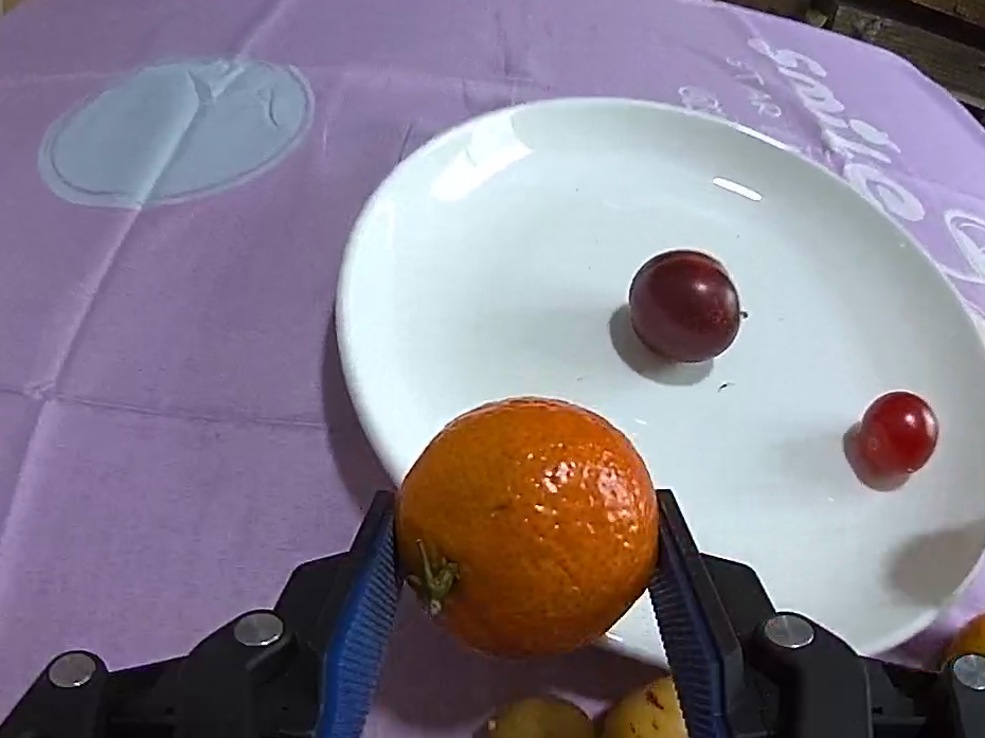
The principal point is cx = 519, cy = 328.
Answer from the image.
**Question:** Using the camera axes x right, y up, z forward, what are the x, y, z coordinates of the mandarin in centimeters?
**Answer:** (0.0, -2.7, 9.1)

